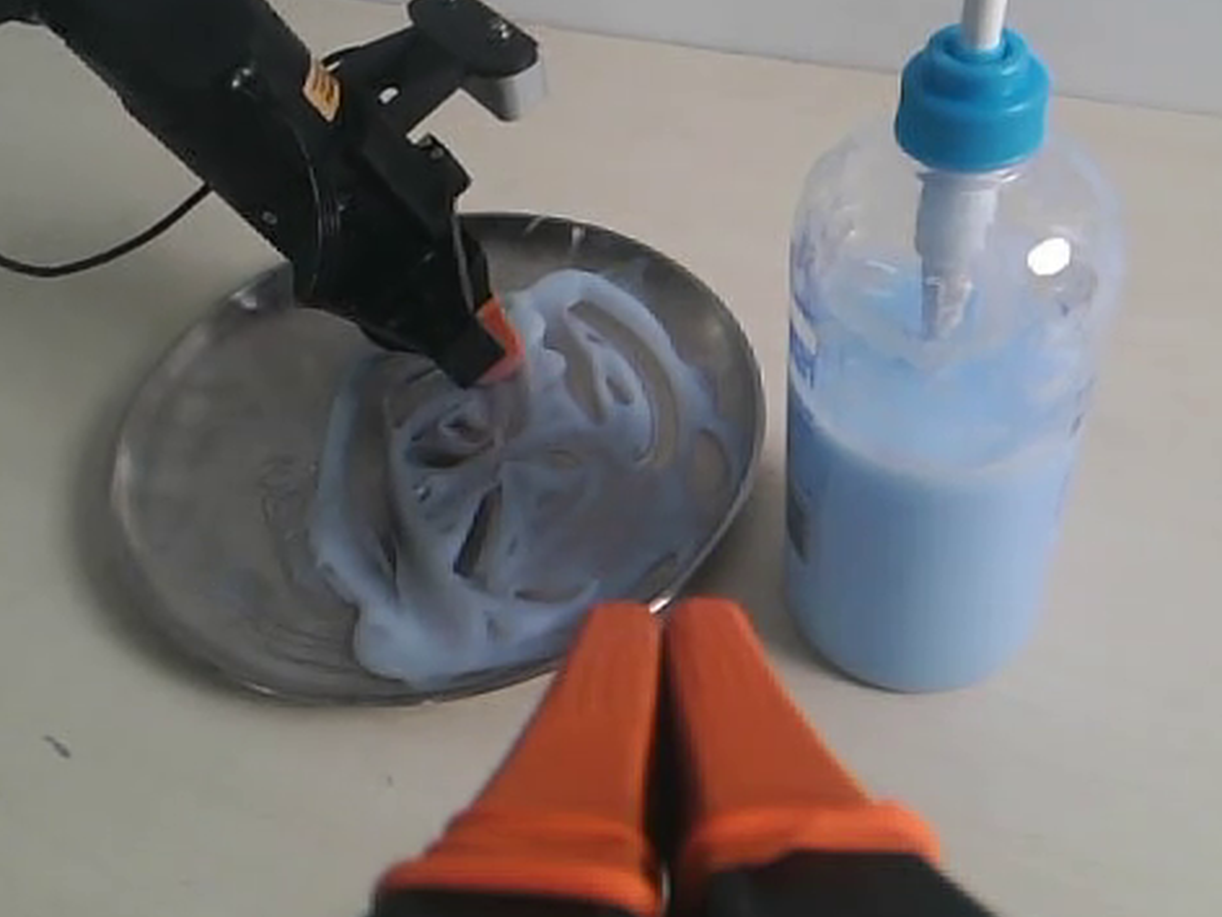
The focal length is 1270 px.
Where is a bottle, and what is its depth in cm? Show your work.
Position in the image: (956, 234)
Edge pixels: (790, 268), (1122, 273)
Size in the image = √((1122 - 790)² + (273 - 268)²) = 332 px
True size ≈ 8.6 cm
Depth = focal length · true size / size in the image = 1270 · 8.6 / 332 = 32.9 cm
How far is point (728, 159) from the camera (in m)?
0.643
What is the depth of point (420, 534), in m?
0.482
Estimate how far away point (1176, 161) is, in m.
0.612
